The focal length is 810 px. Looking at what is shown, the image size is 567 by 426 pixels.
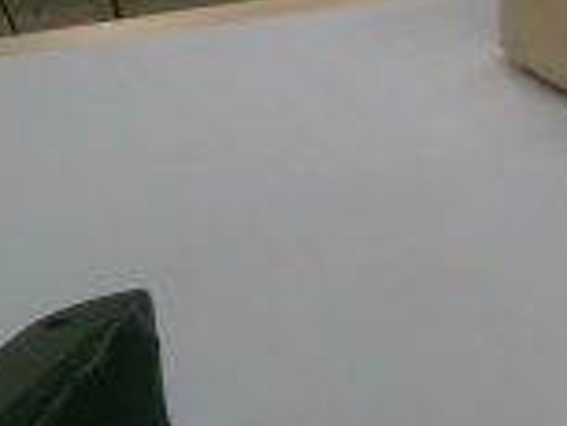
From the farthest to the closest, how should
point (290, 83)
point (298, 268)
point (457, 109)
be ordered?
point (290, 83)
point (457, 109)
point (298, 268)

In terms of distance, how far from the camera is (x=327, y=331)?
23.5 centimetres

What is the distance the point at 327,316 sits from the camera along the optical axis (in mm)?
241

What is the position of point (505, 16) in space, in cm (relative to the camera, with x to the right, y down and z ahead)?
(10.6, -9.5, 38.0)

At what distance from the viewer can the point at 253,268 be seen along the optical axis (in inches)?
10.41

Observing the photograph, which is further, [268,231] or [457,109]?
[457,109]

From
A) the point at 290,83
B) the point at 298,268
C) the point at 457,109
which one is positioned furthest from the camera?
the point at 290,83

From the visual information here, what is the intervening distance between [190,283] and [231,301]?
0.056 feet

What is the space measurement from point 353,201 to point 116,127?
114 mm

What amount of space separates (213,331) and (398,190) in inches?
3.83

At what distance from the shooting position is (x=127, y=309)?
9.0 cm

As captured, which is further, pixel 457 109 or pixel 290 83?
pixel 290 83

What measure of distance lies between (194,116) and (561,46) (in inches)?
6.45

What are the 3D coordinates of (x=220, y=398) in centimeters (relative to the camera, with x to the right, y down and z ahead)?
(-1.6, 4.9, 21.6)

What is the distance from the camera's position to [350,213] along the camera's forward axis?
0.289 meters

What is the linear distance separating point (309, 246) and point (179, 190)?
62 millimetres

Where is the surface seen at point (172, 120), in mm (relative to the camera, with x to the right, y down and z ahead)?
(-44, -39, 361)

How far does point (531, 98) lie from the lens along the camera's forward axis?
0.365m

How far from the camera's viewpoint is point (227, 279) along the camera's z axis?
260 mm

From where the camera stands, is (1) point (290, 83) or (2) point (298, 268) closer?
(2) point (298, 268)

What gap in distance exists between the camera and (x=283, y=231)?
0.924ft

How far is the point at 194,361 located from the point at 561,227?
0.437 ft

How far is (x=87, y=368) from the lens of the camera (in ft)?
0.267
